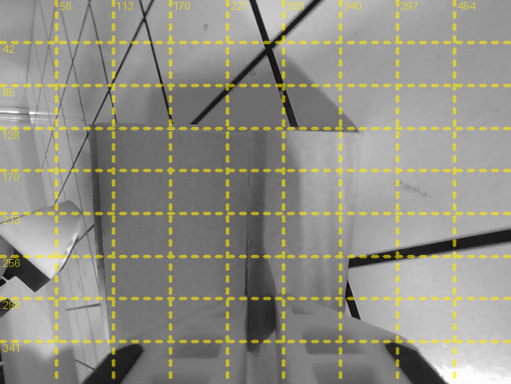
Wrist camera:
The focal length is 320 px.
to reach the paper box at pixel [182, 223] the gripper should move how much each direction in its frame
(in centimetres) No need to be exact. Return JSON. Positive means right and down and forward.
{"right_cm": -3, "down_cm": -1, "forward_cm": 3}
